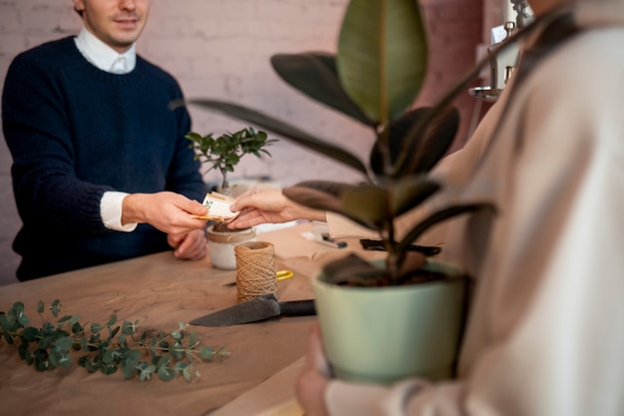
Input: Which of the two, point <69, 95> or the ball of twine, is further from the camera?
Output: point <69, 95>
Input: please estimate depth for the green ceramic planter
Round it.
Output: Maybe 1.2 m.
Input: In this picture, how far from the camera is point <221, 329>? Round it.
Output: Its depth is about 1.6 m.
